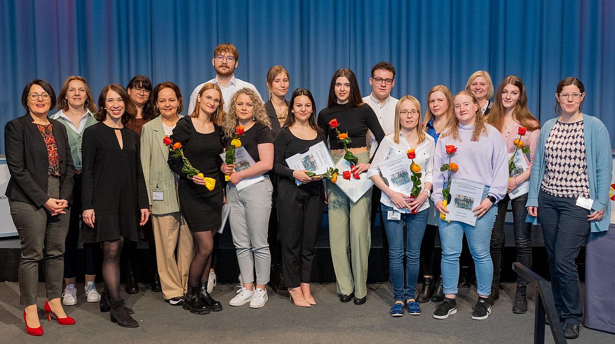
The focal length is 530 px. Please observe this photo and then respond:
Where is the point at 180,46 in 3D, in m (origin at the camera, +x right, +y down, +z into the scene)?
(-1.41, -1.40, 5.95)

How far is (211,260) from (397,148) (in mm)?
1565

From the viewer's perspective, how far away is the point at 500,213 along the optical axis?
3791mm

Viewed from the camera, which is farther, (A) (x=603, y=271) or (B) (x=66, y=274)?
(B) (x=66, y=274)

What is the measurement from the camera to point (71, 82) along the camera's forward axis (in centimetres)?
387

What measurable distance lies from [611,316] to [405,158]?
1.61 metres

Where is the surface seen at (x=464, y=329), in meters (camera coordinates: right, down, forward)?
(1.01, 1.02, 3.44)

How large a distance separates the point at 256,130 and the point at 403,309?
1628mm

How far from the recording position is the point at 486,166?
3.46 metres

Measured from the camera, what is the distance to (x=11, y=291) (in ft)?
14.1

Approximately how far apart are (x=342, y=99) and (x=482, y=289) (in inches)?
64.6

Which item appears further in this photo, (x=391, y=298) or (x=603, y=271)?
(x=391, y=298)

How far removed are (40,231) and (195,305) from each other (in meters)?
1.14

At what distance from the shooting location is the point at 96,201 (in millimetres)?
3459

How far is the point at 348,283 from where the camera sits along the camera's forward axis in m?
3.99

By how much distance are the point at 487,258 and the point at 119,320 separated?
2.47m

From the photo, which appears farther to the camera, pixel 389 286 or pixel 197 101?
pixel 389 286

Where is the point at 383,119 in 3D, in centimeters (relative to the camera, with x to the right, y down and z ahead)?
(61, -42, 430)

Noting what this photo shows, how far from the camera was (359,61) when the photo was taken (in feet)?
19.8

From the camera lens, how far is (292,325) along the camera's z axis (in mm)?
3549

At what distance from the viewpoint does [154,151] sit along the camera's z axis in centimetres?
376
